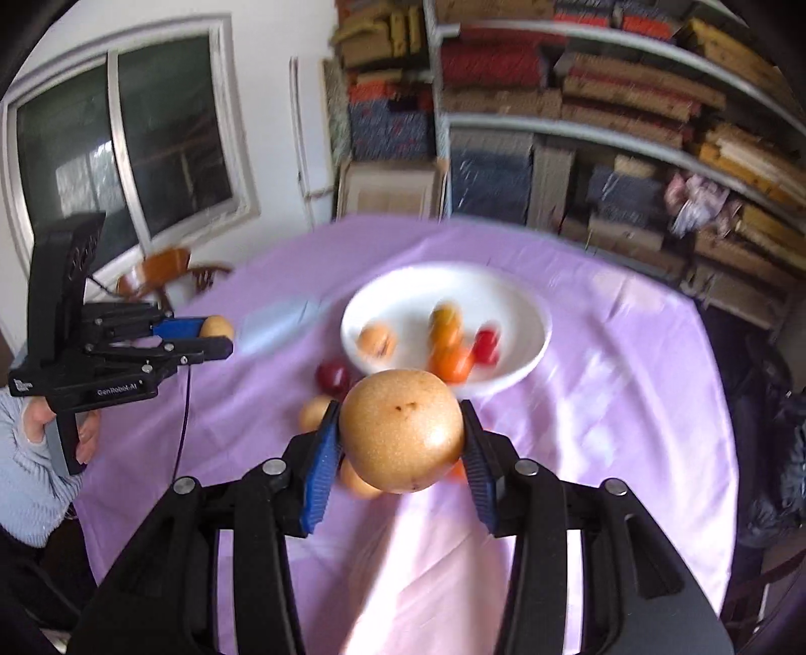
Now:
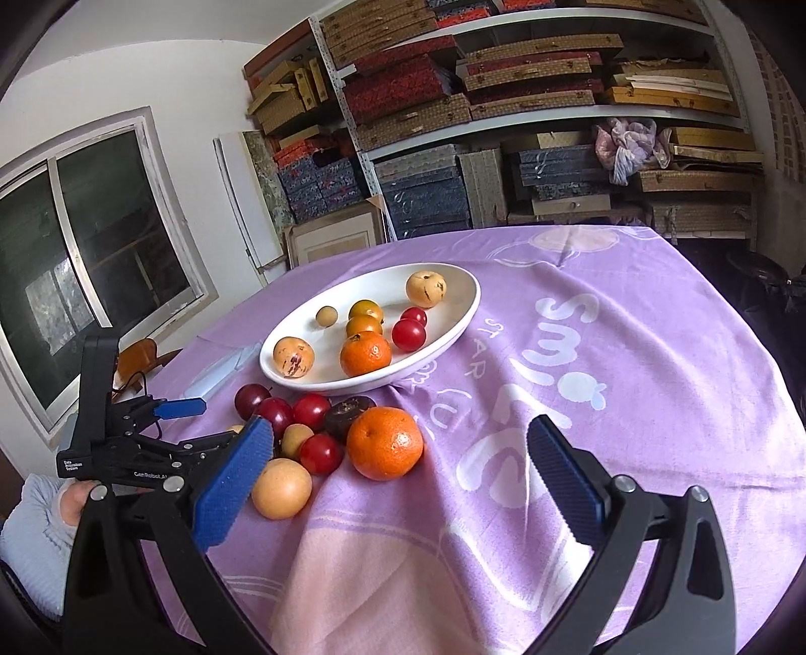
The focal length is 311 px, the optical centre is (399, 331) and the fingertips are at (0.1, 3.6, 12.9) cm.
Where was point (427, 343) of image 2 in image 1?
[500, 370]
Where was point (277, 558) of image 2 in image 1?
[358, 528]
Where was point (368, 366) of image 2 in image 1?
[452, 378]
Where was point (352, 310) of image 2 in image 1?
[439, 312]
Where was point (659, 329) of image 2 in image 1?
[668, 414]
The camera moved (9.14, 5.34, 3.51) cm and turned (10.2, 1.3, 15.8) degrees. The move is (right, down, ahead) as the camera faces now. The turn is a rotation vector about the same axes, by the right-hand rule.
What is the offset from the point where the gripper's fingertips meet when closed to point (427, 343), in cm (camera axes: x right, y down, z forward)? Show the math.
In image 1: (500, 370)
Lens distortion: small
Without the rotation = (500, 370) rotated by (-10.2, -1.3, -15.8) degrees = (510, 398)
Parallax in x = 510 - 427 = 83 px
Pixels from centre = 510 - 399 = 111 px
Depth = (focal length · move right - pixels from centre · move ahead) / parallax = (311 · 9.14 - 111 · 3.51) / 83 = (2842.54 - 389.61) / 83 = 2452.93 / 83 = 29.6 cm
Right of the camera = (x - centre x) · depth / focal length = (427 - 399) · 29.6 / 311 = 2.7 cm
Down from the camera = (y - centre y) · depth / focal length = (343 - 331) · 29.6 / 311 = 1.1 cm
Offset = (right, down, depth) - fingertips = (2.7, 1.1, 29.6) - (0.1, 3.6, 12.9) = (2.6, -2.5, 16.7) cm
Would the fingertips close on that exact spot? no
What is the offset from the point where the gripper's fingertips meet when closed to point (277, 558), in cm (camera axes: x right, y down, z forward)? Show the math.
In image 1: (358, 528)
Lens distortion: too large to triangulate
Depth ≈ 14.9 cm
Right of the camera ≈ -7.9 cm
Down from the camera ≈ 14.7 cm
Offset = (right, down, depth) - fingertips = (-7.9, 14.7, 14.9) - (0.1, 3.6, 12.9) = (-8.0, 11.1, 2.0) cm
Would the fingertips close on that exact spot? no
